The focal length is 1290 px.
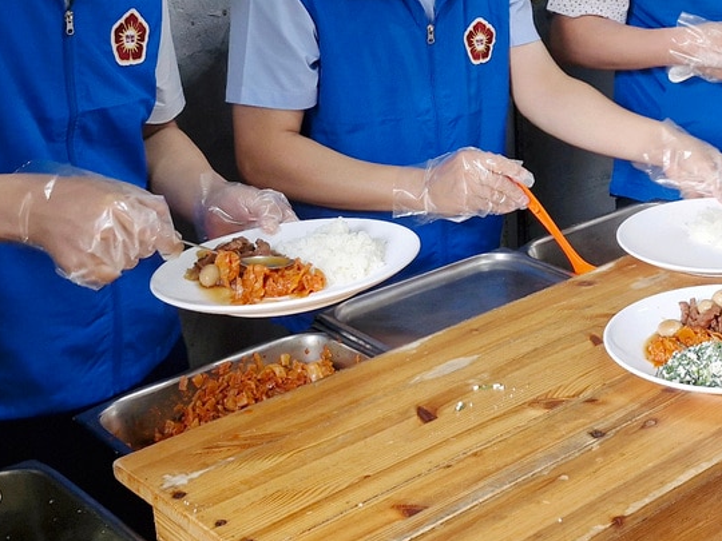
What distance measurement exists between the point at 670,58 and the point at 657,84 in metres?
0.13

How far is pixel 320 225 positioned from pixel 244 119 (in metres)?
0.35

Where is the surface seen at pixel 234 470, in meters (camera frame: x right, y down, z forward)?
(-0.15, 0.24, 1.63)

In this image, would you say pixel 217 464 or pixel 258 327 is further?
pixel 258 327

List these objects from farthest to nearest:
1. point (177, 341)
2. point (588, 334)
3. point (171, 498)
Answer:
point (177, 341)
point (588, 334)
point (171, 498)

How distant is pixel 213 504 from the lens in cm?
156

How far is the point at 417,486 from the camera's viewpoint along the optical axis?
1.56 metres

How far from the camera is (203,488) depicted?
1600 mm

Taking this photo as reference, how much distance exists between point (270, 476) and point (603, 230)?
3.92ft

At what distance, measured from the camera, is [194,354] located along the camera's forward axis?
2969 millimetres

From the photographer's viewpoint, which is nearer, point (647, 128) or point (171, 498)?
point (171, 498)

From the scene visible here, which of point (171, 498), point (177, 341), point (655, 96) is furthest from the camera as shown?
point (655, 96)

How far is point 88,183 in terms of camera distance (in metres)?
1.83

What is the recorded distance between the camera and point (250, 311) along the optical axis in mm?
1966

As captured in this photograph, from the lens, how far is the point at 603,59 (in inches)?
112

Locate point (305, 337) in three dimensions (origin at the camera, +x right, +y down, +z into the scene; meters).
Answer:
(-0.09, 0.11, 2.22)

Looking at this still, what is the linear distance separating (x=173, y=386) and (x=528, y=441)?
0.68 meters

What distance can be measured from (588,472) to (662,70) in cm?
153

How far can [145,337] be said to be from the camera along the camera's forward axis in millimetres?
2237

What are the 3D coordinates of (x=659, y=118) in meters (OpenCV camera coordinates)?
(0.68, -0.35, 2.89)

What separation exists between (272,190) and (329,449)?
834 millimetres

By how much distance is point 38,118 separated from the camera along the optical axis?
2.06 metres

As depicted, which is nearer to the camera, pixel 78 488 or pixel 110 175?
pixel 78 488
